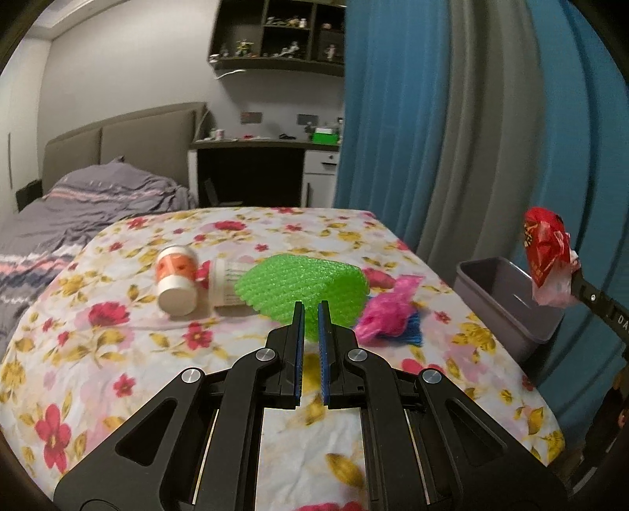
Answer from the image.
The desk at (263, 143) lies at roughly one thousand three hundred nine millimetres from the camera.
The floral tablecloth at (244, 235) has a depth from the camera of five hundred eight millimetres.
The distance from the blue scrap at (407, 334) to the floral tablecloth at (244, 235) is three hundred eighty-one millimetres.
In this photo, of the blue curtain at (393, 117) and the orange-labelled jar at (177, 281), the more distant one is the blue curtain.
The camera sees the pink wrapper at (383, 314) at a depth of two hundred fifty-six millimetres.
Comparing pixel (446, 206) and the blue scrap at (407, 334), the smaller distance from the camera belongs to the blue scrap at (407, 334).
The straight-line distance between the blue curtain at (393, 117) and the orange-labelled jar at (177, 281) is nine hundred four millimetres.
